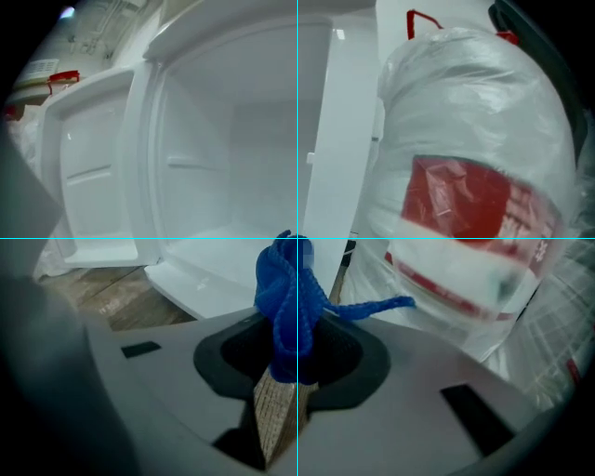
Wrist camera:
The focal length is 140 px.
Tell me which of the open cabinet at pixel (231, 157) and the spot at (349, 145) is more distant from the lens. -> That would be the open cabinet at pixel (231, 157).
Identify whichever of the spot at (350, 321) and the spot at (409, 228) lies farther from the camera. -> The spot at (409, 228) is the farther one.
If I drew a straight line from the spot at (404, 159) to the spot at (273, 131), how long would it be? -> approx 227 mm
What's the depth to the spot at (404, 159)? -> Roughly 104 mm.
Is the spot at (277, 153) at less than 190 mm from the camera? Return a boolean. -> false
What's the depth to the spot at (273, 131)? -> Depth: 226 mm.
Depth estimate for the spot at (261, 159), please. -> It's about 252 mm away.
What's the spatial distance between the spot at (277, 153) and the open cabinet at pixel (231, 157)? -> Just about 99 mm.
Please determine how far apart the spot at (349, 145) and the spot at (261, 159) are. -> 217 mm
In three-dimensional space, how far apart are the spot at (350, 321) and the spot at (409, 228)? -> approx 95 mm
